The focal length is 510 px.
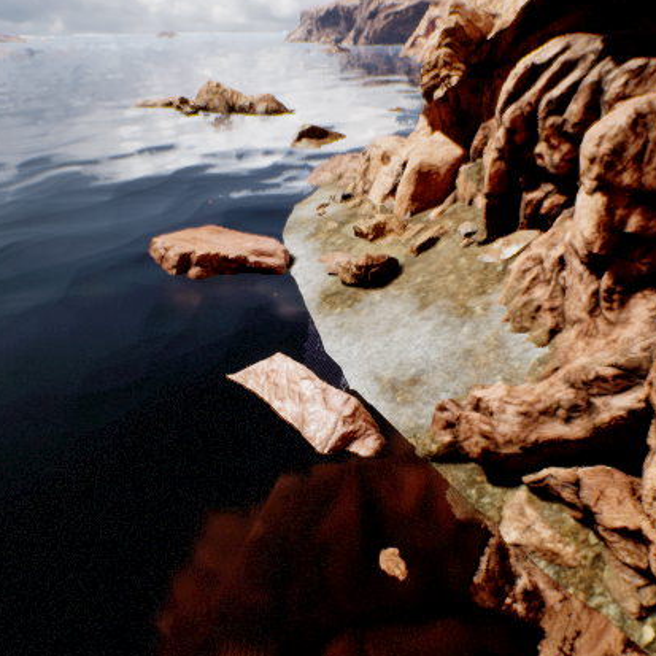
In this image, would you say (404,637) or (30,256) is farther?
(30,256)

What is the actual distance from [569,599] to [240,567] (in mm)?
4787

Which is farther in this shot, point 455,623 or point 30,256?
point 30,256

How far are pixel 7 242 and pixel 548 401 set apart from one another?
19956 mm

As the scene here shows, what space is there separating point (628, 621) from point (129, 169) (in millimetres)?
30336

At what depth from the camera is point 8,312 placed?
1465 centimetres

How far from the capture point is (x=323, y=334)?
1338cm

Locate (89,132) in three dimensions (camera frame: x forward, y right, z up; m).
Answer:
(39.80, -18.49, 15.05)

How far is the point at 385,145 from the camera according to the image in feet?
63.9

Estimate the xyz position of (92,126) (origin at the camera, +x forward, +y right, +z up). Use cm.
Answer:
(4229, -1938, 1650)

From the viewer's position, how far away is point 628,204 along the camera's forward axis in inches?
291

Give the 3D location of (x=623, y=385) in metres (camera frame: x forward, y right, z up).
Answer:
(7.41, 4.29, -0.85)

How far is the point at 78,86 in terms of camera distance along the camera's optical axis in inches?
2770

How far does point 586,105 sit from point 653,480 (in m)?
8.00

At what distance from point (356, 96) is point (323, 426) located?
5559cm

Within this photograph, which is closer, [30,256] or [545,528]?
[545,528]

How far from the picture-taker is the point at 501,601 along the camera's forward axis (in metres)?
7.12

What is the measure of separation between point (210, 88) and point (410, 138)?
109ft

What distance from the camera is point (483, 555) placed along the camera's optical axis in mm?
7760

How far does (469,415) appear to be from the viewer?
865 cm

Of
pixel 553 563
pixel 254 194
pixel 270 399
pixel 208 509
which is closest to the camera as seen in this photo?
pixel 553 563

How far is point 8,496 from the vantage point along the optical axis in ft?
28.7

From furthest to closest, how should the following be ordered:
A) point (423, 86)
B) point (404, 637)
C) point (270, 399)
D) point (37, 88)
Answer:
1. point (37, 88)
2. point (423, 86)
3. point (270, 399)
4. point (404, 637)
